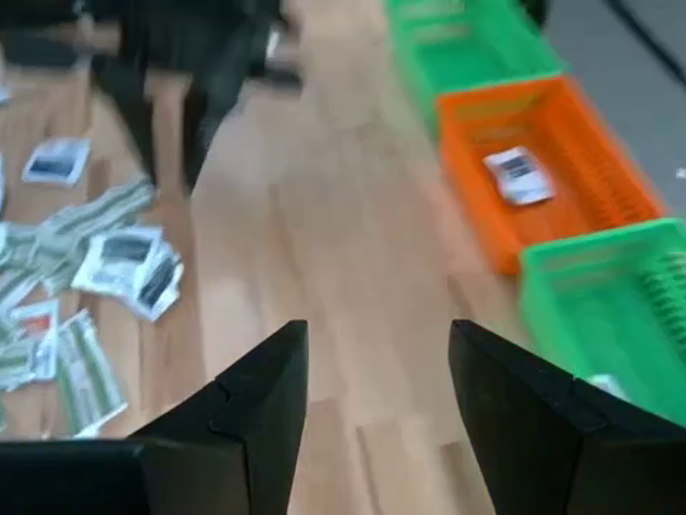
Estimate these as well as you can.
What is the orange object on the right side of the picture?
A plastic bin
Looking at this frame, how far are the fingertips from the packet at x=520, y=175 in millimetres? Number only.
318
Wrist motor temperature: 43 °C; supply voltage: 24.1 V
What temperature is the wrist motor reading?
43 °C
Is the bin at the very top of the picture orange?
No, it's green.
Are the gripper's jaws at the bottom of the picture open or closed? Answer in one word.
Open
